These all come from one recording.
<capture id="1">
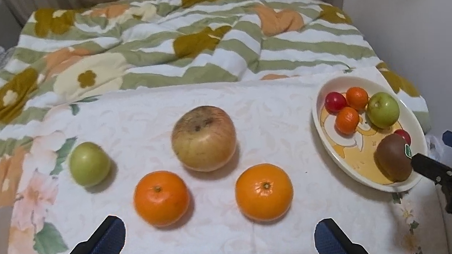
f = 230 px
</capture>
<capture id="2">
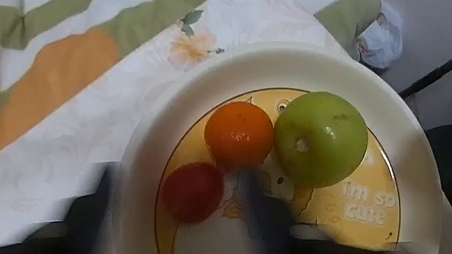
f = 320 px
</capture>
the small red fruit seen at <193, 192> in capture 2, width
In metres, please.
approx. 0.033 metres
